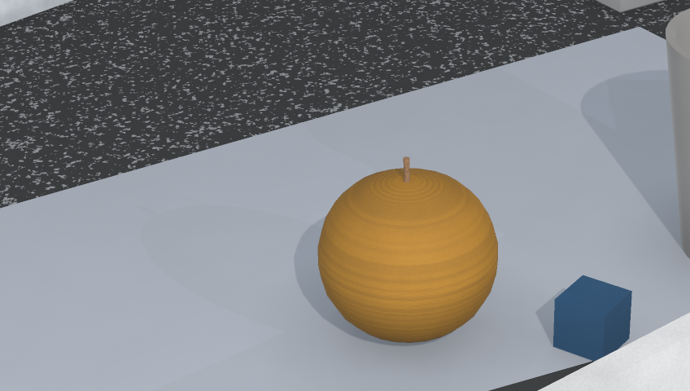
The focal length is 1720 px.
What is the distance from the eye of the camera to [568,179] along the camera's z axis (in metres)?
0.817

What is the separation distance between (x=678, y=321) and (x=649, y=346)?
1.6 cm

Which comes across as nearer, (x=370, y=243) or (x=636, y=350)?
(x=636, y=350)

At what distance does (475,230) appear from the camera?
0.670 meters

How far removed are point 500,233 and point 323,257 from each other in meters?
0.122

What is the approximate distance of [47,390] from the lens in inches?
26.58

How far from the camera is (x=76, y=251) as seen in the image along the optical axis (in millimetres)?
771

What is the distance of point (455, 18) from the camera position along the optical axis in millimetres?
3336

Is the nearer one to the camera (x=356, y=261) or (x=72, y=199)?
(x=356, y=261)

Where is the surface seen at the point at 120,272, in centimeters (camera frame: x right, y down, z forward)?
(-9.8, 3.4, 75.3)

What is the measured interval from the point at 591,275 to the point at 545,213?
0.190 ft

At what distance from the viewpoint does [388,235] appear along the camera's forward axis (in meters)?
0.660

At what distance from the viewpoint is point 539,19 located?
3.320m

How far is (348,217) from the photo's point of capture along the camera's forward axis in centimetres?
67.2

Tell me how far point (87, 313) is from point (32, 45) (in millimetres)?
2624

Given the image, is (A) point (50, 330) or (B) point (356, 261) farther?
(A) point (50, 330)

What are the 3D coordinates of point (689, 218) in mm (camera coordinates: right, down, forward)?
(147, 10, 737)
